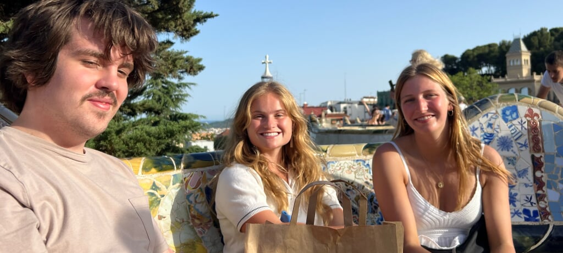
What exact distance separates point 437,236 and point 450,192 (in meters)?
0.25

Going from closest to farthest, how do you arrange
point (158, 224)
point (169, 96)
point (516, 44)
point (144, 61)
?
point (144, 61)
point (158, 224)
point (169, 96)
point (516, 44)

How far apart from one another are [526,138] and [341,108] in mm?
66128

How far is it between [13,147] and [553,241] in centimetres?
306

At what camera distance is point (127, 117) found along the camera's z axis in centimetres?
1054

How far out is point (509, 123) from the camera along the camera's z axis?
10.0 ft

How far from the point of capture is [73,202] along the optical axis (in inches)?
55.0

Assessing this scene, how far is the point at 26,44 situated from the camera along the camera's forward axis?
59.3 inches

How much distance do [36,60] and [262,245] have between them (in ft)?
3.27

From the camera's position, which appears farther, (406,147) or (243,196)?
(406,147)

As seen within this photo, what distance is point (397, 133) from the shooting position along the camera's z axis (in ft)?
9.16

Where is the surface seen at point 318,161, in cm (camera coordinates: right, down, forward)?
(23, 21, 268)

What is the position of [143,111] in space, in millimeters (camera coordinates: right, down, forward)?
(-3480, -375, 10953)

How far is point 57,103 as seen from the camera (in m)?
1.43

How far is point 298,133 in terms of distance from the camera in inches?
104

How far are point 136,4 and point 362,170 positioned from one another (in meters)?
5.52

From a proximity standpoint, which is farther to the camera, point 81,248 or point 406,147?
point 406,147

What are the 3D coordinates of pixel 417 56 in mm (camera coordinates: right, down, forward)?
(1290, -665, 4125)

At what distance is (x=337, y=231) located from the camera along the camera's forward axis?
59.9 inches

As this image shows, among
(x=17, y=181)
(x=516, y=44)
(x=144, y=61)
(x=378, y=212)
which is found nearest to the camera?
(x=17, y=181)

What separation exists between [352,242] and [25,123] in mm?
1189

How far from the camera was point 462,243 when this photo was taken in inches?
92.9
